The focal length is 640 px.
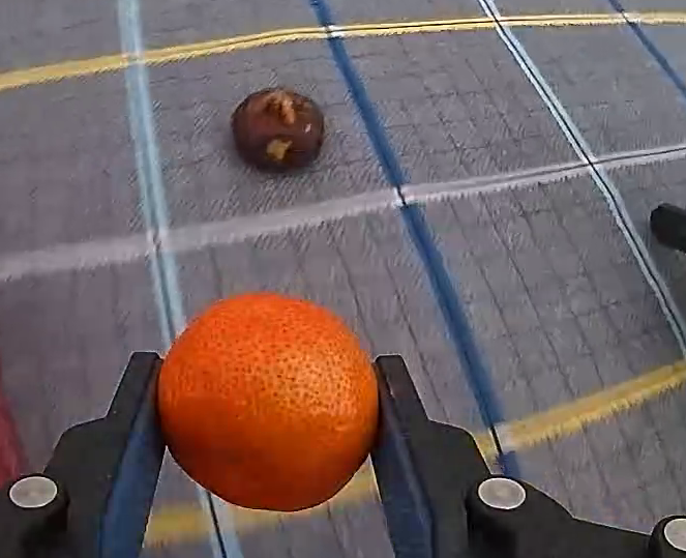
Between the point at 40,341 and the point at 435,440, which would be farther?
the point at 40,341

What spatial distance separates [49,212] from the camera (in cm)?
24.0

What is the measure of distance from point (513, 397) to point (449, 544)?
0.166 meters

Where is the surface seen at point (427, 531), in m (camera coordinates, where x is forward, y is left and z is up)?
(0.073, -0.011, -0.031)

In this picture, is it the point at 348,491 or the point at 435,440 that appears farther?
the point at 348,491

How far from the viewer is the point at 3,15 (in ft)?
0.967

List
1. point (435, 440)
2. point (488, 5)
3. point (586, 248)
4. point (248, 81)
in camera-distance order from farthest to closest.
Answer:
point (488, 5), point (248, 81), point (586, 248), point (435, 440)

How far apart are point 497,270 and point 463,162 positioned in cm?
5.7

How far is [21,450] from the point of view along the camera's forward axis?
0.623 ft

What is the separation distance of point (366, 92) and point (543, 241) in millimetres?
109

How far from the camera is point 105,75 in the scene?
0.280 m

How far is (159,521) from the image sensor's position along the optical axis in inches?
7.51

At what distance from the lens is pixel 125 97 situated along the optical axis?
27.5cm

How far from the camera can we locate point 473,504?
0.076 meters

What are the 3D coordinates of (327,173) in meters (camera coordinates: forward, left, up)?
(0.268, 0.006, 0.045)

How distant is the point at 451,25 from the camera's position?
13.09 inches

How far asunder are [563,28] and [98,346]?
0.311m

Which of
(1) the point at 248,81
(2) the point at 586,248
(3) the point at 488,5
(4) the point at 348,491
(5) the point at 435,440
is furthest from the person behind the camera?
(3) the point at 488,5

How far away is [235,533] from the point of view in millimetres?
193

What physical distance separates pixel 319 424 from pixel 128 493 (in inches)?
1.15

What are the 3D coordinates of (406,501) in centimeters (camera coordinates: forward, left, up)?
(8.4, -0.9, -3.1)

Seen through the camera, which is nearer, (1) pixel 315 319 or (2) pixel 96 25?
(1) pixel 315 319

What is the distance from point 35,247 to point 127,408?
0.552 feet
